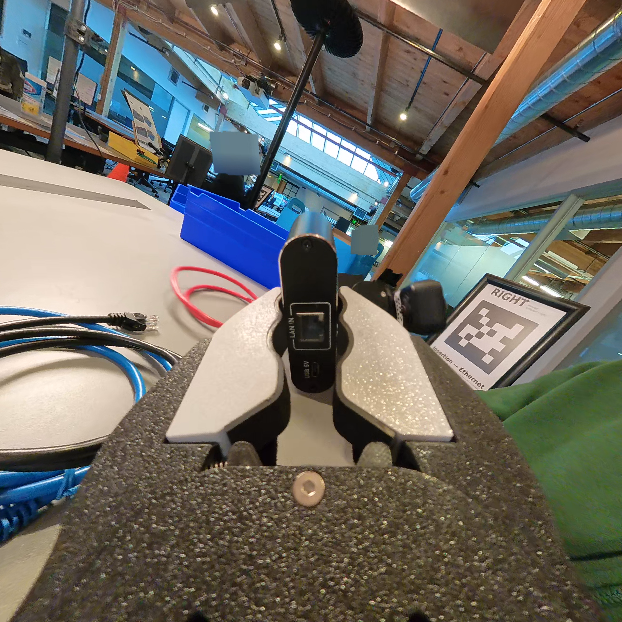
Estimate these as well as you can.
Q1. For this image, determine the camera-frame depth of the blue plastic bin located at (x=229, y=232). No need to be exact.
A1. I'd say 50 centimeters.

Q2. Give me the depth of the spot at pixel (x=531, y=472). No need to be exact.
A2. Roughly 6 centimeters from the viewpoint.

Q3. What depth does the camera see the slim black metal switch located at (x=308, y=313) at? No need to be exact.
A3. Maybe 11 centimeters.

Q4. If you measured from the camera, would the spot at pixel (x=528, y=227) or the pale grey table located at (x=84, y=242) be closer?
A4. Going with the pale grey table located at (x=84, y=242).

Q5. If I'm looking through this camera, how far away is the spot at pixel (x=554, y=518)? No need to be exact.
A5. I'd say 22 centimeters.

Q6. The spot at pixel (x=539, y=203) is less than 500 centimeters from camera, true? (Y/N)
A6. Y

